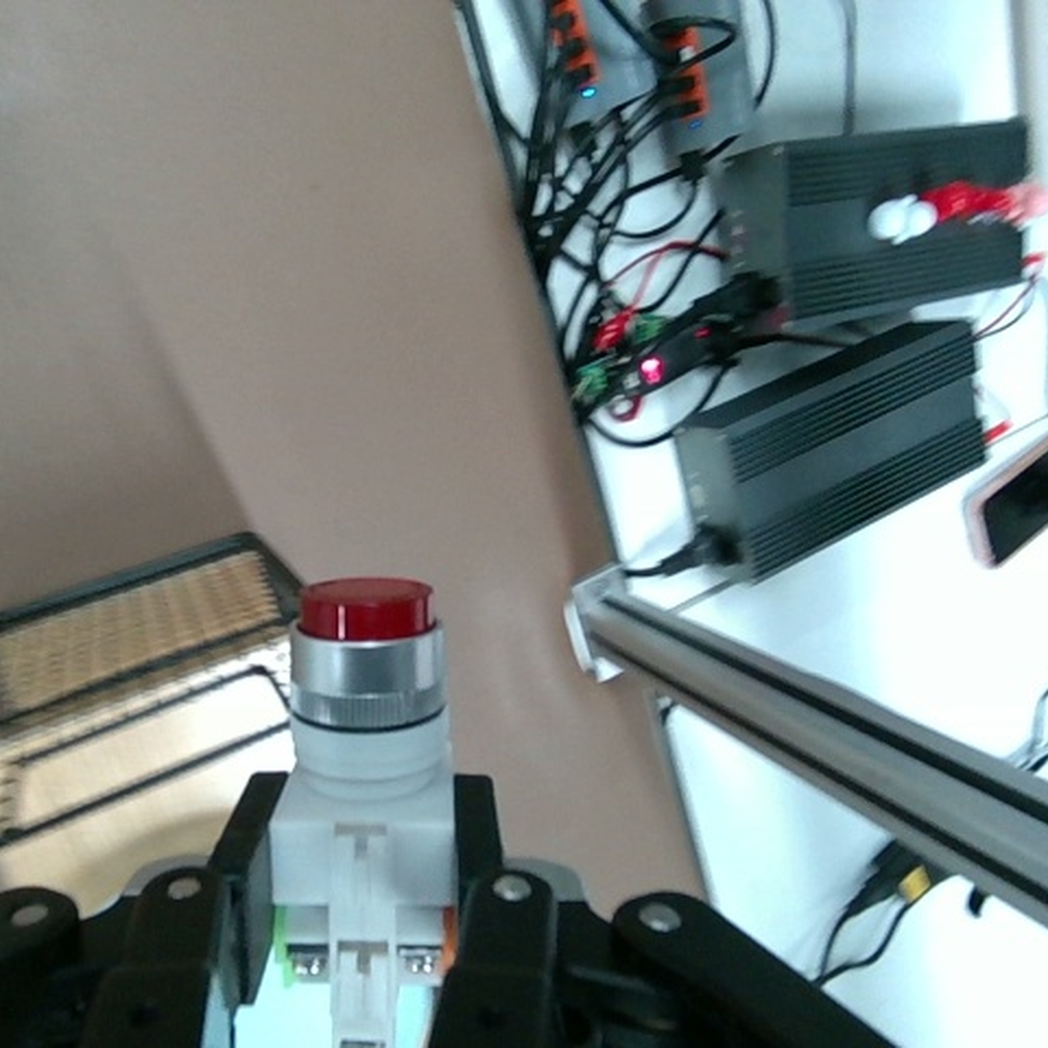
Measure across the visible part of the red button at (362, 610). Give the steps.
Real size ≈ 2.2 cm
Opposite edges: (302, 610), (431, 610)
Size in the image = 431 − 302 = 129 px
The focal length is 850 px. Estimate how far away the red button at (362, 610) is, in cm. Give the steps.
Depth = focal length × real size / size in the image = 850 × 2.2 / 129 = 14.5 cm
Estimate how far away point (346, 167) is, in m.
0.490
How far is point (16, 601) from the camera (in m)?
0.471
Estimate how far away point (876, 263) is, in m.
0.575
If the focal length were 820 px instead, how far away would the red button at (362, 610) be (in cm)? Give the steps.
Depth = focal length × real size / size in the image = 820 × 2.2 / 129 = 14.0 cm
